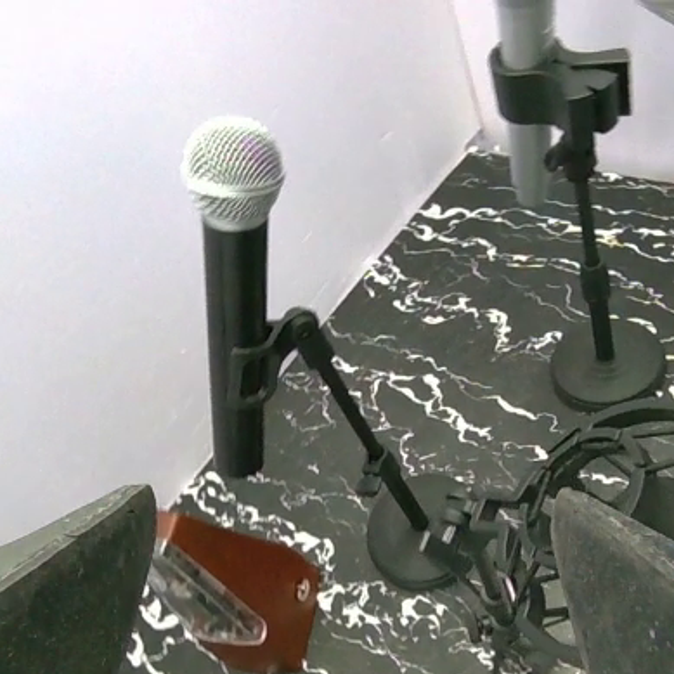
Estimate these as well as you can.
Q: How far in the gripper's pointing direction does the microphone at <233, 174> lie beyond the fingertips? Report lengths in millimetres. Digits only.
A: 223
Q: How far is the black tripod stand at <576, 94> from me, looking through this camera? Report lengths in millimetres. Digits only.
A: 418
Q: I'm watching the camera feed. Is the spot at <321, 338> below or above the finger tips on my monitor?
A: above
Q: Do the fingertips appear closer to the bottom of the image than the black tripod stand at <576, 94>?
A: yes
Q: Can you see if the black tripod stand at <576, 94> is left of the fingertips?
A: no
